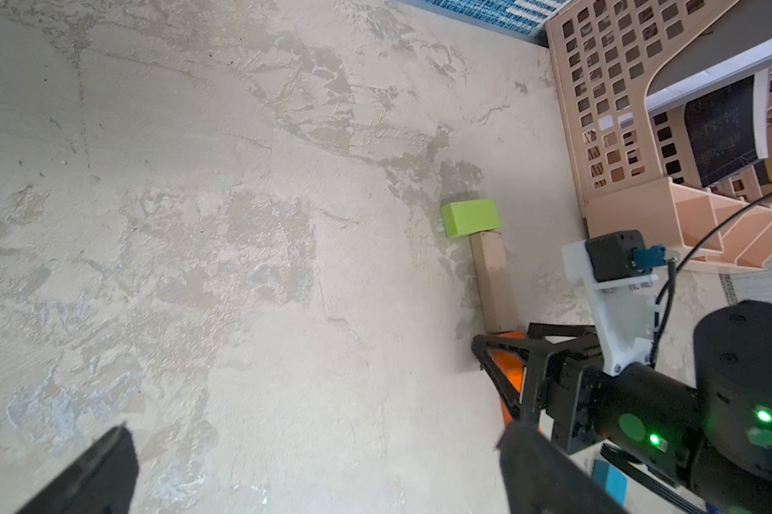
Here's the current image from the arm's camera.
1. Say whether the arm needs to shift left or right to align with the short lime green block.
right
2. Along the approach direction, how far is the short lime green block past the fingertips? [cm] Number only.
28.2
